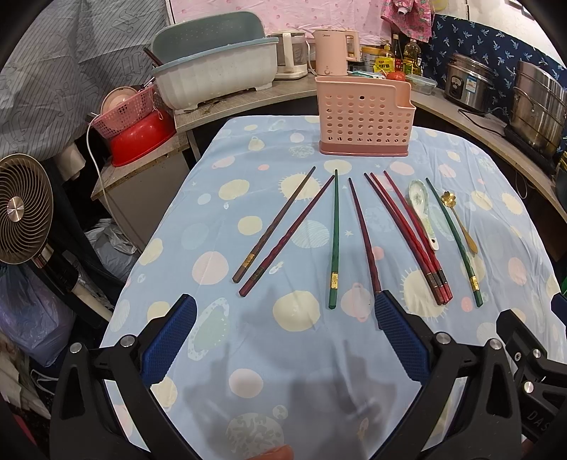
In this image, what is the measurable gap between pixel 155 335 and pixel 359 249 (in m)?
0.23

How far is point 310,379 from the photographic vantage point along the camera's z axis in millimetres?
159

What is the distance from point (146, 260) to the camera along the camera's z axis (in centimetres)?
26.4

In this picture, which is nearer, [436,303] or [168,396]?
[168,396]

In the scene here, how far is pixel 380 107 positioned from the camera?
31.1 cm

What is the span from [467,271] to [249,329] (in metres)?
0.27

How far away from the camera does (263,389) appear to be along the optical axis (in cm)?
15.5

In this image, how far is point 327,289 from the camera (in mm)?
221

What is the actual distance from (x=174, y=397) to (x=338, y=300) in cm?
19.8

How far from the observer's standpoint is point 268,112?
572 millimetres

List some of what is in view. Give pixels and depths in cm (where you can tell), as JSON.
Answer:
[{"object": "fan", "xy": [21, 209]}, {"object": "pink perforated utensil holder", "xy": [365, 117], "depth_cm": 33.1}, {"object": "red basin", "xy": [138, 138], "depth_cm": 55.1}, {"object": "white dish tub", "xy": [216, 74], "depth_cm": 49.9}, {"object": "blue dotted tablecloth", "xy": [284, 354], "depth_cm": 17.7}]

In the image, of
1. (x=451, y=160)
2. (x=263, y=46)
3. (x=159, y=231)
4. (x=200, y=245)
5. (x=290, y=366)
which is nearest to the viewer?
(x=290, y=366)

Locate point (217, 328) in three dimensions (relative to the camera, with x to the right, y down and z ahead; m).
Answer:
(-0.067, 0.099, 0.198)

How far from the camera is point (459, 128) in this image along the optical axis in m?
0.50

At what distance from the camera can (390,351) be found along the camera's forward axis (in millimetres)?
166

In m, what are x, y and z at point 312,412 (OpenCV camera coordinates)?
(0.025, 0.156, 0.137)

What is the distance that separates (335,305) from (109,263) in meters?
0.79

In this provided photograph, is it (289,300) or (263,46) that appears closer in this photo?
(289,300)
